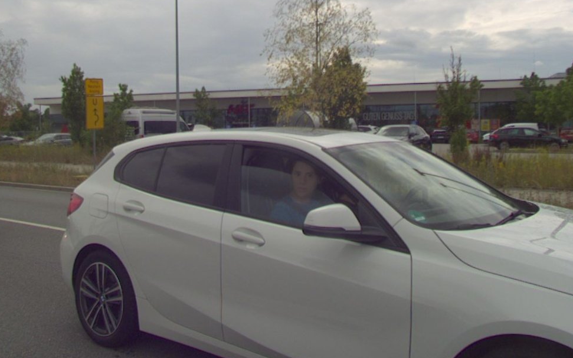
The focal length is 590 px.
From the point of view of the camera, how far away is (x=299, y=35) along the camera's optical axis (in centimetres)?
1928

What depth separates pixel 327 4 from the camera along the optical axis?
18572mm

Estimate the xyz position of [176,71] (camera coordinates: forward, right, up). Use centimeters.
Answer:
(2996, -575, 547)

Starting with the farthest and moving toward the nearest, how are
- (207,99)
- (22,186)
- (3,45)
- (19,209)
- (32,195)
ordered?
(207,99) > (3,45) > (22,186) > (32,195) > (19,209)

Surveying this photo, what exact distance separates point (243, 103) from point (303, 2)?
2207 inches

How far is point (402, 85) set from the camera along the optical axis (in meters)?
65.5

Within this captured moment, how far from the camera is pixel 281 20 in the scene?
1920 cm

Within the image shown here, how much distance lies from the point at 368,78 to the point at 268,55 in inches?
127

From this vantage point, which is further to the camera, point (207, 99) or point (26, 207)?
point (207, 99)

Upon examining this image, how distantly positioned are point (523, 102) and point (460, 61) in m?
42.6

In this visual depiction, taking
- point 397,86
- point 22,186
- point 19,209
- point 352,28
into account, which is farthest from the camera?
point 397,86

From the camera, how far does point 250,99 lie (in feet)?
237

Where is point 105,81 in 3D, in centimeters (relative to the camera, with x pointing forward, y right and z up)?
(1534, -487, 255)

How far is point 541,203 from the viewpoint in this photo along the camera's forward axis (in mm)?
3721

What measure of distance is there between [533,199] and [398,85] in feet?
208

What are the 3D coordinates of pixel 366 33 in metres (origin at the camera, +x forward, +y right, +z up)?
(19.24, 2.58, 4.60)

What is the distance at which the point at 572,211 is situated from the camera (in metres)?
3.42

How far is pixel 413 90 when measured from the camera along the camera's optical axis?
2566 inches

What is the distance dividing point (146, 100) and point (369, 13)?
58.4 meters

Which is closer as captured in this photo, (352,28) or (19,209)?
(19,209)

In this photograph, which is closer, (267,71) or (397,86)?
(267,71)

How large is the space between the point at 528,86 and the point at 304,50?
1940 inches

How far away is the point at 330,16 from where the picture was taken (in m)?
18.4
